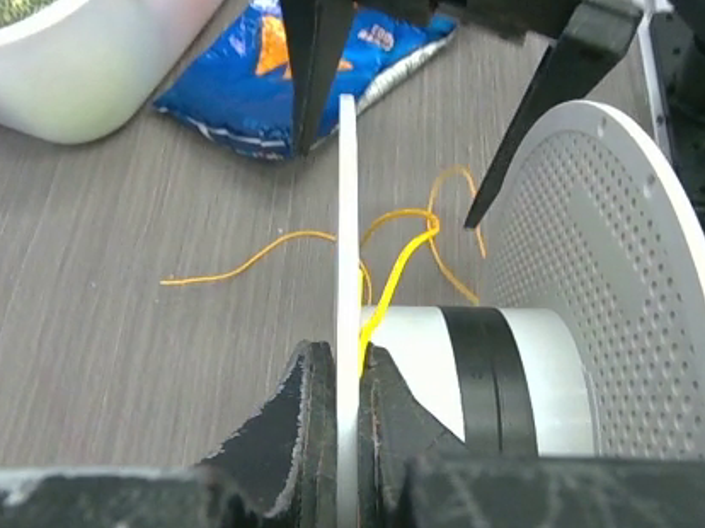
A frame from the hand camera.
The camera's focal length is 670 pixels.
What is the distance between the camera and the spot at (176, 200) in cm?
55.5 centimetres
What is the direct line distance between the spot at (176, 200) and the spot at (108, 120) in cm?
9.9 centimetres
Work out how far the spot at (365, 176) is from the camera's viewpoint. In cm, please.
54.2 centimetres
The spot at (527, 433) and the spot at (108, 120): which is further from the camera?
the spot at (108, 120)
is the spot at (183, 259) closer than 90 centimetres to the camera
yes
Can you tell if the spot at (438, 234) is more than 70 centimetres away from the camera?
no
